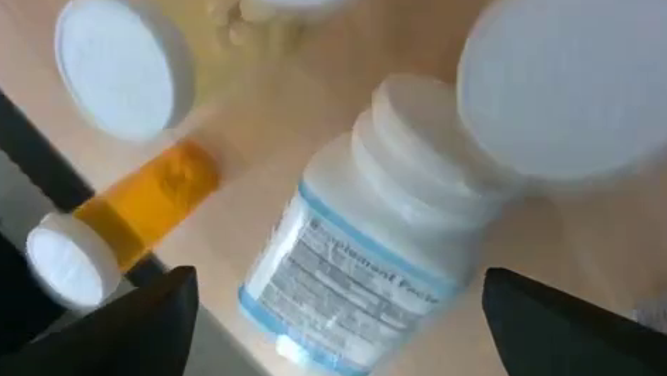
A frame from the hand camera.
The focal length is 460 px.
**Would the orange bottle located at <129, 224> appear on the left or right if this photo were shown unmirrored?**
left

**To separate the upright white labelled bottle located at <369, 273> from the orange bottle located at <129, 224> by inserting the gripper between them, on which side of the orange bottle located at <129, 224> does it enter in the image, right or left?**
right

